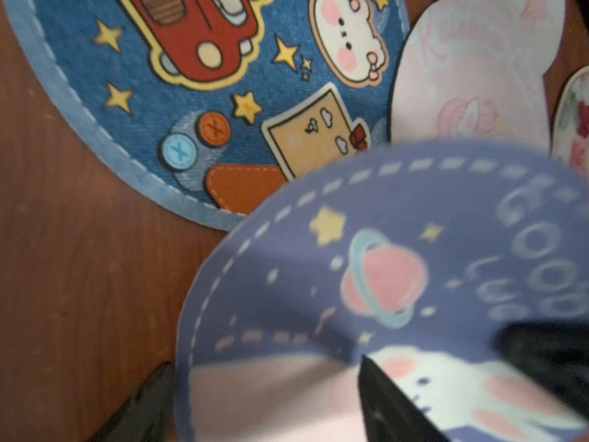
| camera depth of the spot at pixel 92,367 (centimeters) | 7.8 |
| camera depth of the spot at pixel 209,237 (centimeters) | 9.8 |
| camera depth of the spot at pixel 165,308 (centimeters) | 8.9 |
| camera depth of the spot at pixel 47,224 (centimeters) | 7.3 |
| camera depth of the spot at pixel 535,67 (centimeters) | 22.0 |
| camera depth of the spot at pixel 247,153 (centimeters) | 10.5 |
